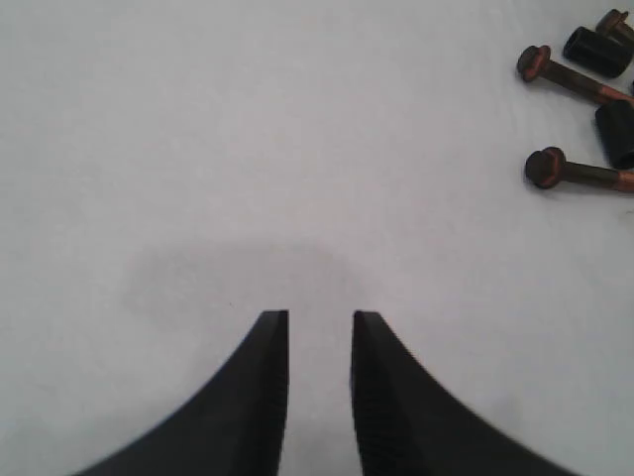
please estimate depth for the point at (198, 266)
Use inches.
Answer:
Approx. 7.9 inches
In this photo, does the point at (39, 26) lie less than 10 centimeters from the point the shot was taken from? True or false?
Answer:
False
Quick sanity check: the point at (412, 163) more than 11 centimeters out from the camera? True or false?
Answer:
True
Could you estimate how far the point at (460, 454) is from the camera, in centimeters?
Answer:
Approx. 6.3 centimeters
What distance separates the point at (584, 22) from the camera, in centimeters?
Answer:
Approx. 36.7 centimeters
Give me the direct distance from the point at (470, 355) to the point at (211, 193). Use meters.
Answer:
Approx. 0.132 meters
